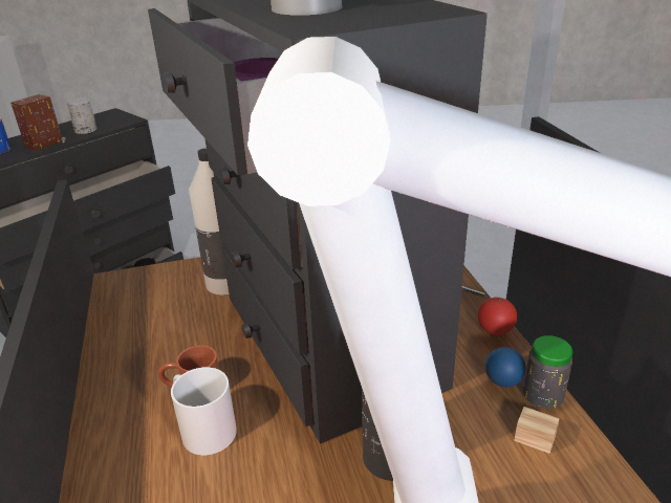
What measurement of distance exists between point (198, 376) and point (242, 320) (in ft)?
0.772

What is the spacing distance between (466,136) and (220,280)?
2.998 ft

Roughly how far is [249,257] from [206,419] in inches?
10.22

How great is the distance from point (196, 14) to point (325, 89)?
66.6 cm

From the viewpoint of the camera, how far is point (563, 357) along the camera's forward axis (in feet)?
3.054

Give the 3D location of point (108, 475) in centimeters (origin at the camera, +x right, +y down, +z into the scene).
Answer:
(-34.0, 33.5, 90.4)

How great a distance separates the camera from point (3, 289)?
2000 mm

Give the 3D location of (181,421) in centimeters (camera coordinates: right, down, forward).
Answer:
(-23.0, 25.6, 90.4)

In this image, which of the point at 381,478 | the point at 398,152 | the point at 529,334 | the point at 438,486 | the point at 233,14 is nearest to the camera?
the point at 398,152

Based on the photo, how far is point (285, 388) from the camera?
3.277 ft

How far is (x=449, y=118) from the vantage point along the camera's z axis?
441 millimetres

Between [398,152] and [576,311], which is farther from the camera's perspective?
[576,311]

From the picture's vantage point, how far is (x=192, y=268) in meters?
1.385

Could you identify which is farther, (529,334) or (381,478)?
(529,334)

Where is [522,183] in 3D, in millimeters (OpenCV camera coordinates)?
(137, -50, 440)

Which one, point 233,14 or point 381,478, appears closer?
point 233,14

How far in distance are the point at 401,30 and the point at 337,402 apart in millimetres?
538

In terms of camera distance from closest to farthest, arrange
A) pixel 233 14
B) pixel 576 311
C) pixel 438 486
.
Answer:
pixel 438 486 → pixel 233 14 → pixel 576 311

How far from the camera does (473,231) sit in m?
2.707

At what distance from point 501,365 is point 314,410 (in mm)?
322

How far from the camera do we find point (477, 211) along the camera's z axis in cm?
46.2

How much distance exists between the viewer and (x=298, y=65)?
41.6 cm

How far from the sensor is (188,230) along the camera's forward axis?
110.43 inches
